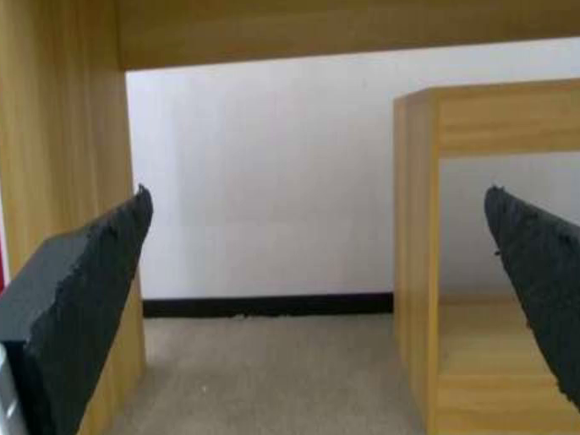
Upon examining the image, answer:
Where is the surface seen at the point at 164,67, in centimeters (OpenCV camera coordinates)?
(-29.2, -26.1, 94.5)

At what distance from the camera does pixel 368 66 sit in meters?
1.182

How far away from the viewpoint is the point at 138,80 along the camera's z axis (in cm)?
122.7

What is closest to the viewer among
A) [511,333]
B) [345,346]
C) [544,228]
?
[544,228]

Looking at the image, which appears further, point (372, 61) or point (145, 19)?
point (372, 61)

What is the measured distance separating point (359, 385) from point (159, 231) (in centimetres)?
71.3

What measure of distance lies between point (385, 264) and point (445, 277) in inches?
7.01

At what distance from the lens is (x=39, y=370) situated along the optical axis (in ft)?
0.239

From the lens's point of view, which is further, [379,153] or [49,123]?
[379,153]

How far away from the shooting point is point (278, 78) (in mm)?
1207

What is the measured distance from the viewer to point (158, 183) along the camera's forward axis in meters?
1.269

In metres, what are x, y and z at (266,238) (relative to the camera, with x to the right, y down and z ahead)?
(-0.073, 0.047, 1.268)

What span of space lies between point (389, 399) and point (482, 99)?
494mm

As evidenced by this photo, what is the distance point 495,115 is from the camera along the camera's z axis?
69.4 cm

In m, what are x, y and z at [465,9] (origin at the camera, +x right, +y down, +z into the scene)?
(0.379, -0.338, 0.880)

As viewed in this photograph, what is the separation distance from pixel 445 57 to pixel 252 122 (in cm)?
57.1

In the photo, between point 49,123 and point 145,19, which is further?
point 145,19

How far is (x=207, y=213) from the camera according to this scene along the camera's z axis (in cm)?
127.3

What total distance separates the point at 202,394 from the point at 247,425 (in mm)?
154

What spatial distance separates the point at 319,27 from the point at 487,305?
2.139ft

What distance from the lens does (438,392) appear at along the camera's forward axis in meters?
0.769

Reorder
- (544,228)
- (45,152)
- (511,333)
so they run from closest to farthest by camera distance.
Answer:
(544,228), (45,152), (511,333)

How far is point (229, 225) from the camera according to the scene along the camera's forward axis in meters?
1.272
